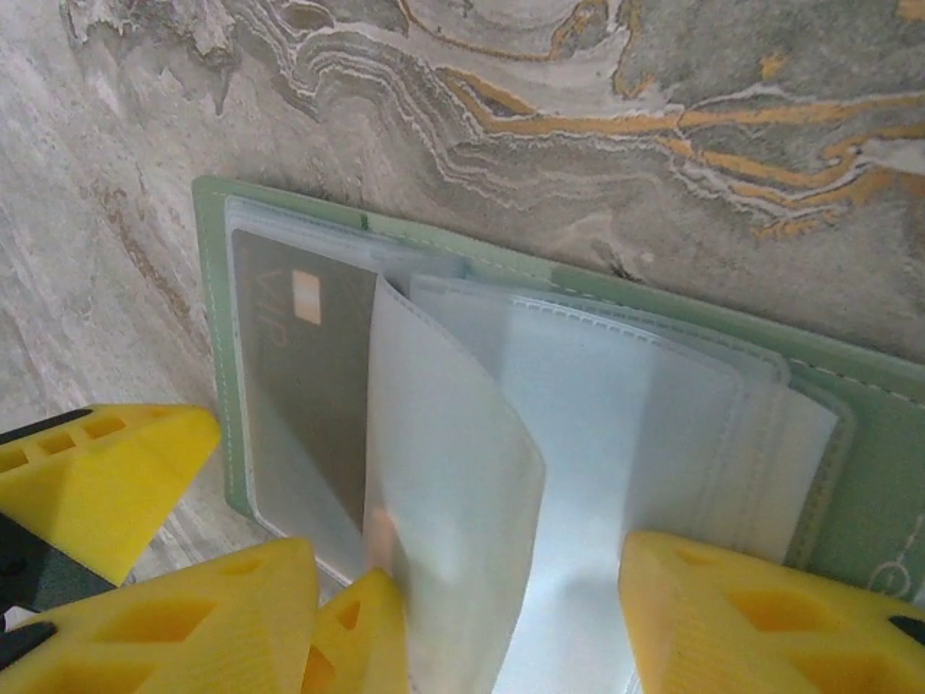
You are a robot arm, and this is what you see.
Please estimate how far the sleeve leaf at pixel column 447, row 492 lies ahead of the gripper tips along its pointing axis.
1.7 cm

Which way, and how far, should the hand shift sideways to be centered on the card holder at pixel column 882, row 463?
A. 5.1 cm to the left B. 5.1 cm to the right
B.

